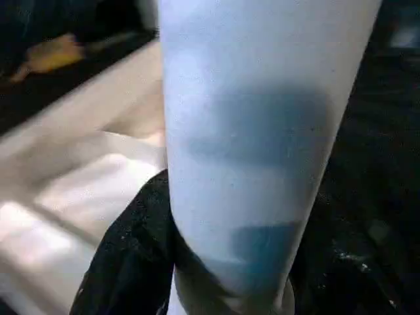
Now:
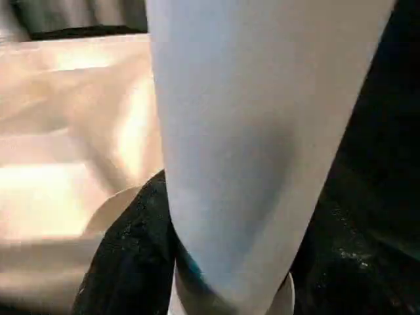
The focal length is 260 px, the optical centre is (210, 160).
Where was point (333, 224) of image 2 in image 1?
on the gripper
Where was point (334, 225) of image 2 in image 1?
on the gripper
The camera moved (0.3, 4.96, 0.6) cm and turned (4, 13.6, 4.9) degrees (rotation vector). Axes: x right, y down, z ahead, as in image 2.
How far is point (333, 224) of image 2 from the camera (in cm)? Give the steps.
Match in image 1: it moves with the camera, so can't triangulate
Depth by eye ≈ 6.7 cm
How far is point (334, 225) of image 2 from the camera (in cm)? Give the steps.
Match in image 1: it moves with the camera, so can't triangulate
Depth by eye ≈ 6.7 cm
